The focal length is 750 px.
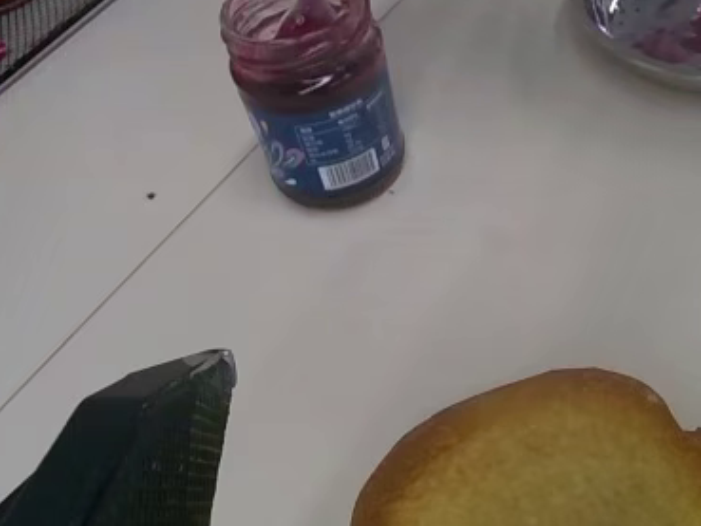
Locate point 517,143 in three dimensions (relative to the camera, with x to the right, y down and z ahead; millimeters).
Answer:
(70, -50, 311)

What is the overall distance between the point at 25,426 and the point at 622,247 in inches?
8.83

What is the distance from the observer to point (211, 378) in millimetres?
97

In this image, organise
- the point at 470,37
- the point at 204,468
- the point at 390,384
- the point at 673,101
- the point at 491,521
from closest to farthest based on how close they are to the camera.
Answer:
the point at 204,468, the point at 491,521, the point at 390,384, the point at 673,101, the point at 470,37

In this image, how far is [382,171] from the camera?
300 mm

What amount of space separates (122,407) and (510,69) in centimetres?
29.9

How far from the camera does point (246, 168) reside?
33.7cm

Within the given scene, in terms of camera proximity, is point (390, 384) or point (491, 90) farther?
point (491, 90)

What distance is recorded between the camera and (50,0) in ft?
1.521

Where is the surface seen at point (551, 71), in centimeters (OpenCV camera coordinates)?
(9.1, -8.6, 33.5)

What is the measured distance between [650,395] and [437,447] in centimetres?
6.4

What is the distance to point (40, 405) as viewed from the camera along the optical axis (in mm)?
281

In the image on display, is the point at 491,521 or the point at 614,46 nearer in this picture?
the point at 491,521

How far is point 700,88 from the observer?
298mm

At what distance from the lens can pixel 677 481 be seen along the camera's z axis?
7.56 inches

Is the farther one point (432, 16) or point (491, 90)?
point (432, 16)

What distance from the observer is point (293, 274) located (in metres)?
0.293

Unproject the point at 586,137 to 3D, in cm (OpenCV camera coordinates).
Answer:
(9.7, -5.2, 30.5)

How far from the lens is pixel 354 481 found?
23.3 centimetres

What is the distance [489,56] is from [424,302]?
0.467ft

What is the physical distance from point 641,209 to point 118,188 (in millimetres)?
224

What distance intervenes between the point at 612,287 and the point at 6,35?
370mm

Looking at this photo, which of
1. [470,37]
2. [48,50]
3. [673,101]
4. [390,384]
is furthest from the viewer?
[48,50]
